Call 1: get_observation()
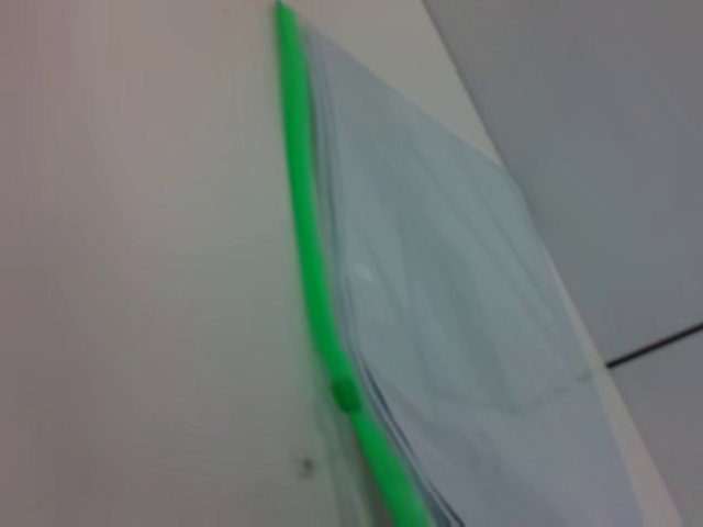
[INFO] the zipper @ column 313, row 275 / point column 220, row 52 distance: 10.1 cm.
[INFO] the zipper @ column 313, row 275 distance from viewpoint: 24.0 cm.
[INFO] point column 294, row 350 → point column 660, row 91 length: 34.0 cm.
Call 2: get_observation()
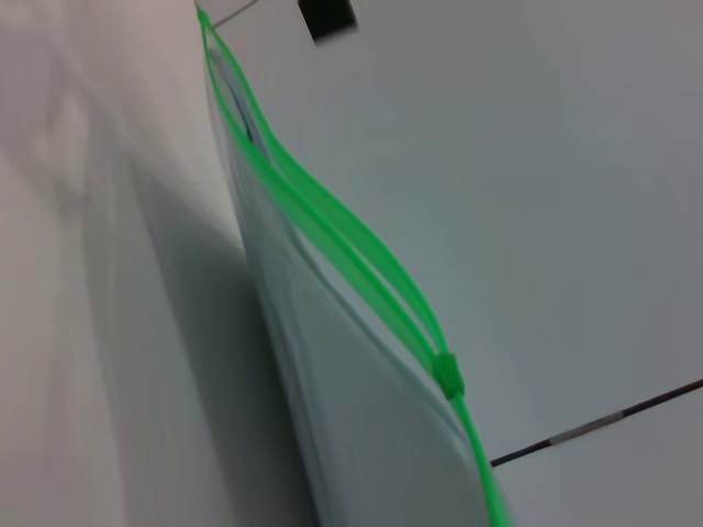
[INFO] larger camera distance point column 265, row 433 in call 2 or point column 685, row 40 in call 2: Point column 685, row 40 in call 2.
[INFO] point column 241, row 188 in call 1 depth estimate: 23.6 cm.
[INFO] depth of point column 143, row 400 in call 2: 24.9 cm.
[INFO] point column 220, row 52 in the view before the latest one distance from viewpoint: 26.7 cm.
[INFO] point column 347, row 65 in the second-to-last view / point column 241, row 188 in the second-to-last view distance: 14.9 cm.
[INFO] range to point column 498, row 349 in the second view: 43.1 cm.
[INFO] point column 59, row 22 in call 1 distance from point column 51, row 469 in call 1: 13.9 cm.
